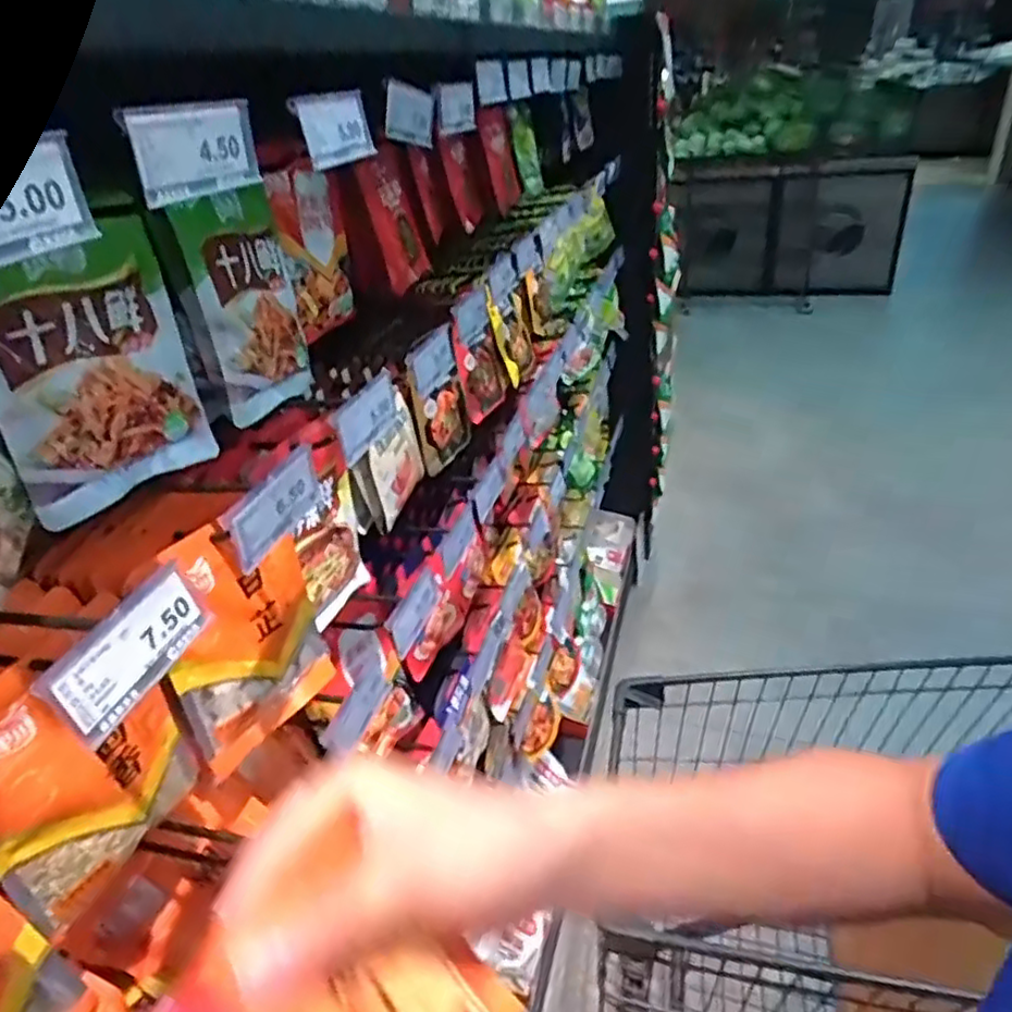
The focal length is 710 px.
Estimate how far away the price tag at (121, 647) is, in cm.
36.9
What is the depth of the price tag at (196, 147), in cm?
39.7
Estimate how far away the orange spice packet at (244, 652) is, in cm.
55.6
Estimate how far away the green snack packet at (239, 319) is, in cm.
60.9
